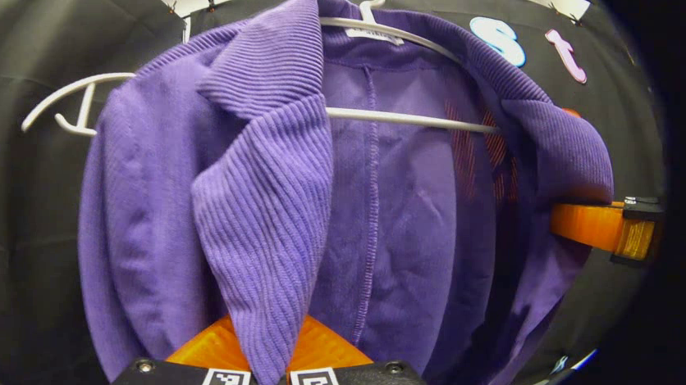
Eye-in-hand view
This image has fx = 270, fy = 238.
> Compute the depth of the spot at (289, 263) in camera coordinates. In metres, please. Reply in plain English.
The camera is 0.093 metres from the spot at (289, 263).
> Need depth of the spot at (463, 218) from the camera. In metres, please. Reply in plain English.
Roughly 0.199 metres.
> Give the depth of the spot at (157, 267) relative to the camera. In metres, please. Reply in plain English.
0.104 metres or so.
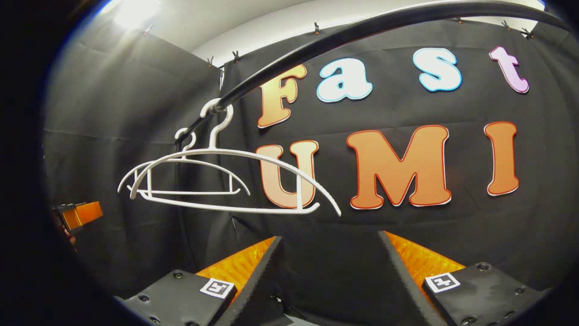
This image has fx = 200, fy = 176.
> Compute the depth of the spot at (183, 39) in camera coordinates. In metres, please. Reply in plain English.
The camera is 1.528 metres from the spot at (183, 39).
> Need depth of the spot at (297, 154) from the camera. In metres, please. Reply in plain English.
Roughly 0.640 metres.
> Give the depth of the spot at (238, 75) relative to the camera. In metres, please. Reply in plain English.
0.822 metres or so.
